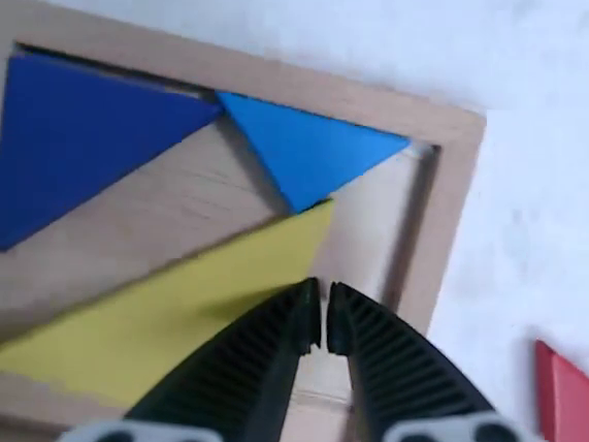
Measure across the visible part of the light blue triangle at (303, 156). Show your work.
Actual size ≈ 2.4 cm
Edges: (290, 208), (314, 115)
Apparent size = √((314 − 290)² + (208 − 115)²) = 96 px
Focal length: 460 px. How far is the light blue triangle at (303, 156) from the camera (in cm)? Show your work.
Depth = focal length × actual size ÷ apparent size = 460 × 2.4 ÷ 96 = 11.5 cm
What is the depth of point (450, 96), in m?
0.12
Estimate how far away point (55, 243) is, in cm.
12.1
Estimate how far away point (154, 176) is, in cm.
12.0
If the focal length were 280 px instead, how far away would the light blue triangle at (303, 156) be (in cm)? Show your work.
Depth = focal length × actual size ÷ apparent size = 280 × 2.4 ÷ 96 = 7.0 cm
